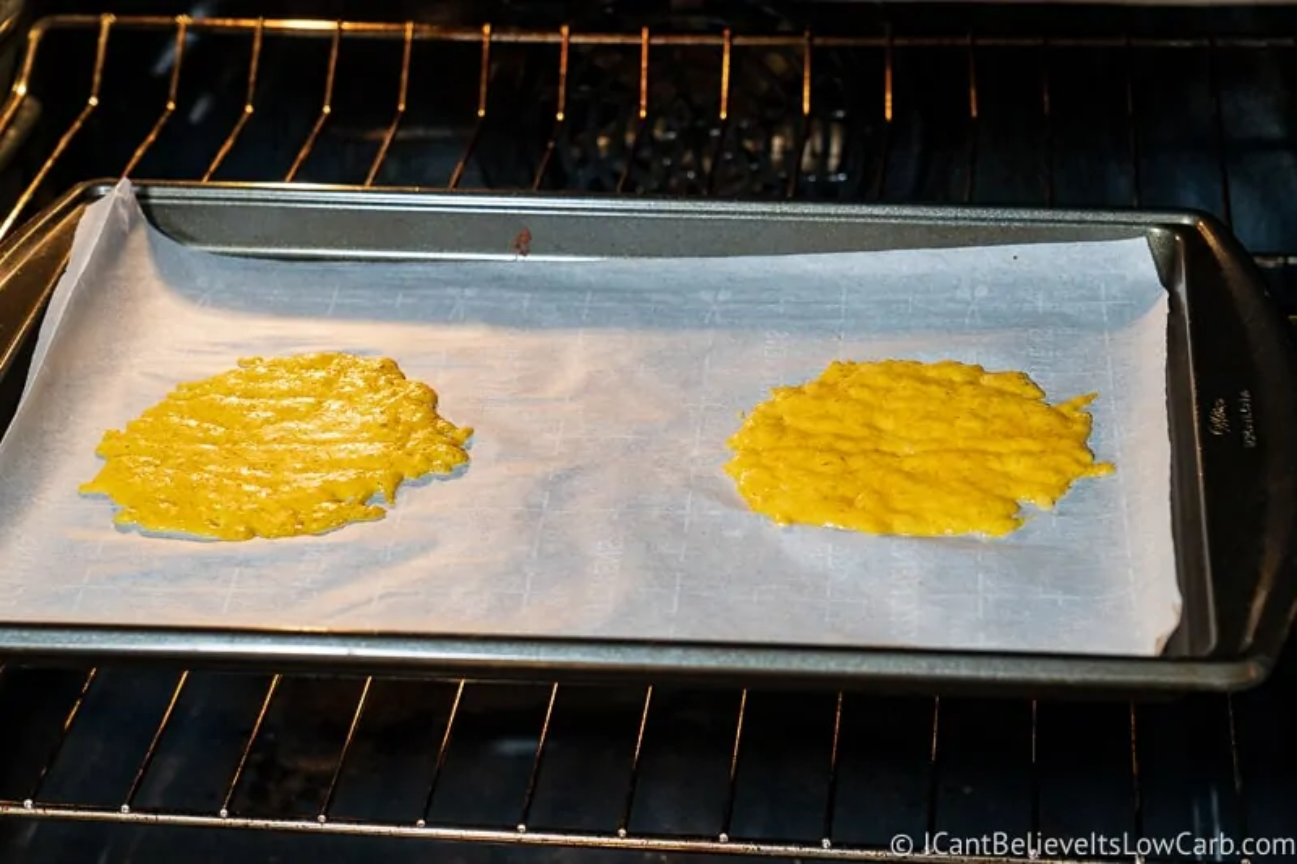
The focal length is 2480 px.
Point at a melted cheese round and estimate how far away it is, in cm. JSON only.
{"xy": [276, 448], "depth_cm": 83.2}
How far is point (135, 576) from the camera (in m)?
0.779
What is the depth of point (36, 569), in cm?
78.3
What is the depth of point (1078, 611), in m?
0.739
